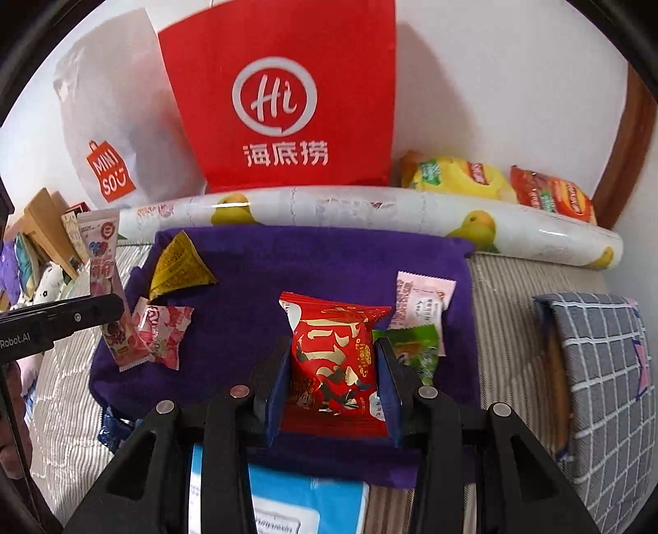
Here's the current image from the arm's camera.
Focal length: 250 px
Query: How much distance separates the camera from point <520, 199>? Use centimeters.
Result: Point <520, 199> sits about 27.3 centimeters away.
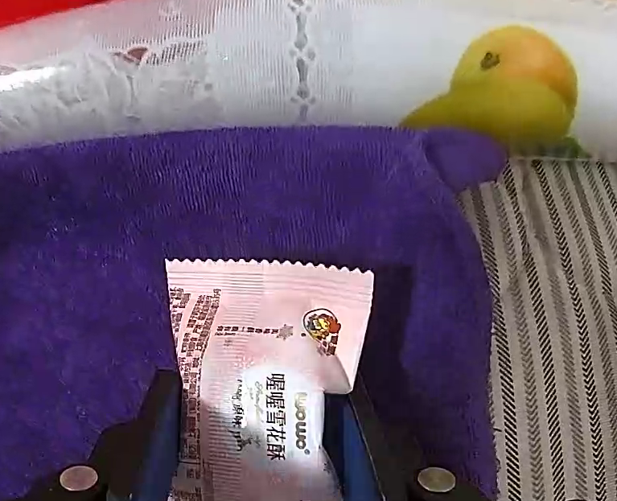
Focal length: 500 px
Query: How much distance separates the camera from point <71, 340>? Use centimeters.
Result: Point <71, 340> sits about 14.0 centimeters away.
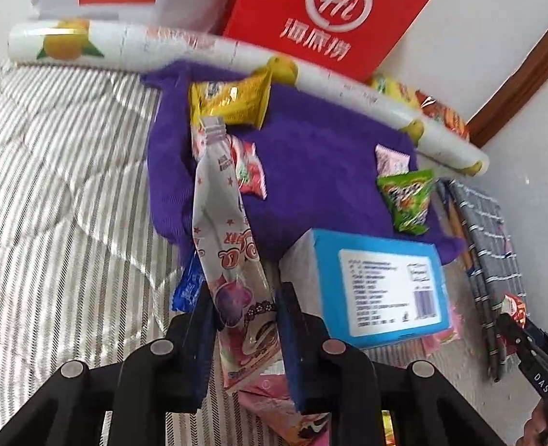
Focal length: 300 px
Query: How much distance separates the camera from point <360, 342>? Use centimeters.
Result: Point <360, 342> sits about 18.5 centimeters away.
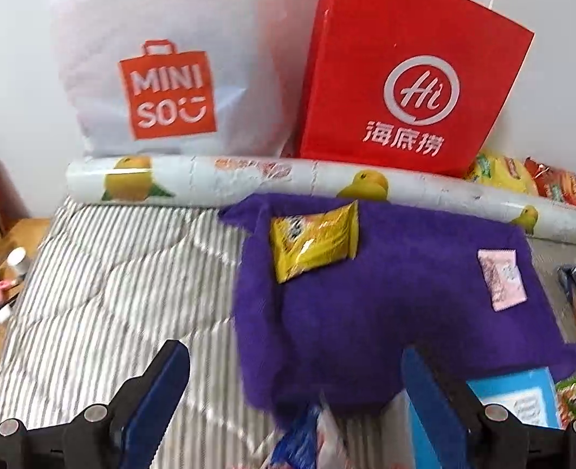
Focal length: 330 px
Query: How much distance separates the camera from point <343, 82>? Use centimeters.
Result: Point <343, 82> sits about 30.8 centimeters away.
